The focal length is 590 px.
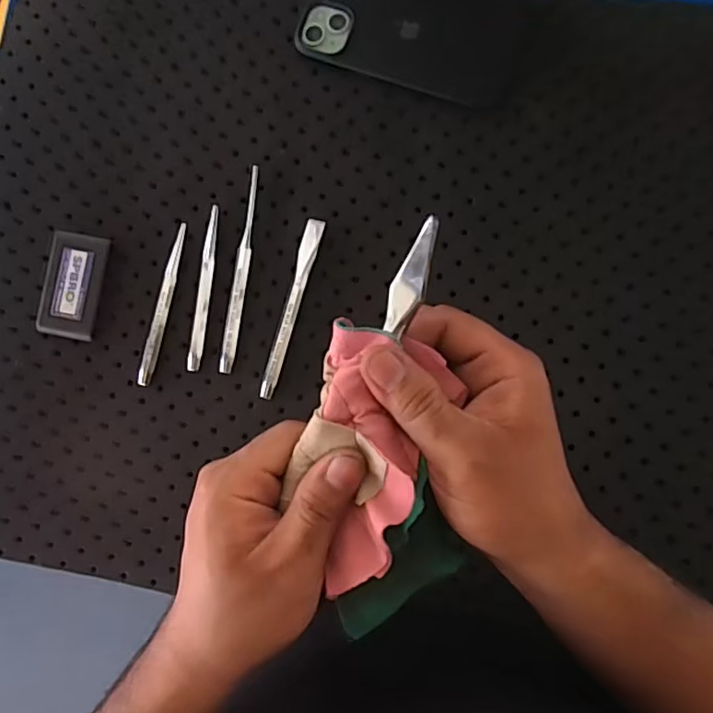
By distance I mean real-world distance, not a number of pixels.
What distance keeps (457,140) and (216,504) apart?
30.8 cm

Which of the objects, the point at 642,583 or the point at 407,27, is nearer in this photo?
the point at 642,583

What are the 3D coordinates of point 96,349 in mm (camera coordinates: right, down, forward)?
(-191, -4, 422)

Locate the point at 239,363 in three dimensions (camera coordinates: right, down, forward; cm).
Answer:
(-8.4, 0.6, 41.8)

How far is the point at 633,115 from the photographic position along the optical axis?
424 mm

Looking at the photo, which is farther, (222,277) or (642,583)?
(222,277)

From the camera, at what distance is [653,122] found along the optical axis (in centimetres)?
42.3

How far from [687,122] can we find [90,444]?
467mm

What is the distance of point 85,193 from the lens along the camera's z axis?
43.4 centimetres

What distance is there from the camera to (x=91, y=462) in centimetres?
41.3

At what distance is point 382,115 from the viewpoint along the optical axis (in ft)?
1.424

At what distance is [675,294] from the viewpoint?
0.402 m

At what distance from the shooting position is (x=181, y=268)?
42.4 cm

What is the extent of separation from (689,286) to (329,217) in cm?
24.3

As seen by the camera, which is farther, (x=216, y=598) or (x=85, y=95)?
(x=85, y=95)

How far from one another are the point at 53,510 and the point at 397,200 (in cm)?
33.1

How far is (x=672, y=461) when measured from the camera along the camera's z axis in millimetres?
383

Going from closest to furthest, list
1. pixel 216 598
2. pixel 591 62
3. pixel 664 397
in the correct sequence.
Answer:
1. pixel 216 598
2. pixel 664 397
3. pixel 591 62

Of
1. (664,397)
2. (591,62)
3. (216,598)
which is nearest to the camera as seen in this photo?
(216,598)

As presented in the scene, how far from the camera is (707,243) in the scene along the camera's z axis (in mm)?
406

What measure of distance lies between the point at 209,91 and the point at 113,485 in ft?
0.984

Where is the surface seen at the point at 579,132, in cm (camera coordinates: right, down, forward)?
(15.1, -15.2, 42.3)

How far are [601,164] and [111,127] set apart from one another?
0.352 m
